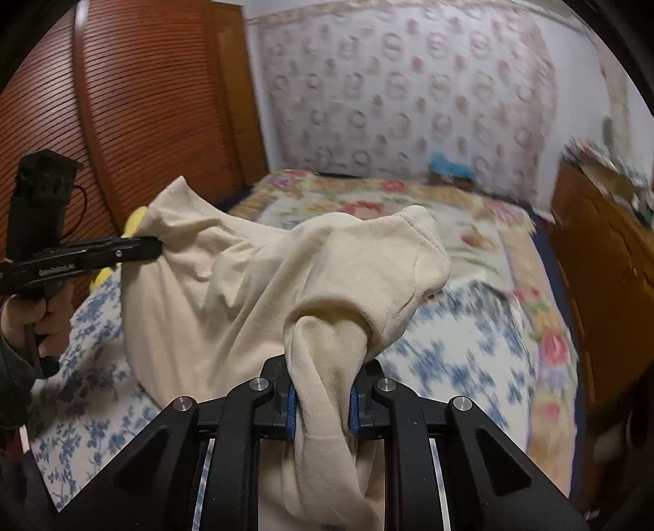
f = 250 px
Which one is closer to the lens, the slatted wooden wardrobe at 135,102 or the spot at 473,80, in this image?
The slatted wooden wardrobe at 135,102
What is the depth value of the spot at 507,334? Report lengths in centimetres.
Roughly 20.6 cm
I'd like the distance from the camera to the spot at 469,287. Report lengths in centimetres.
Roughly 59.3 cm
Work out how far the spot at 168,155 is from the camera's viewpoint. Report lengths in centimetres.
Roughly 86.9 cm
